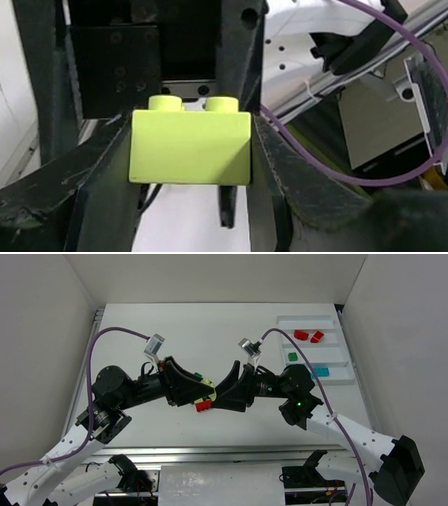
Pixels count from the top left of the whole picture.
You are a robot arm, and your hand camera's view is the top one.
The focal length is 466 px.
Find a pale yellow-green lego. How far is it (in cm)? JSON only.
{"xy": [191, 146], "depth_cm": 12.4}
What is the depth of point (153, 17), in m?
0.21
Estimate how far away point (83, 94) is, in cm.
22.0
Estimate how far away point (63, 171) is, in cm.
9.2
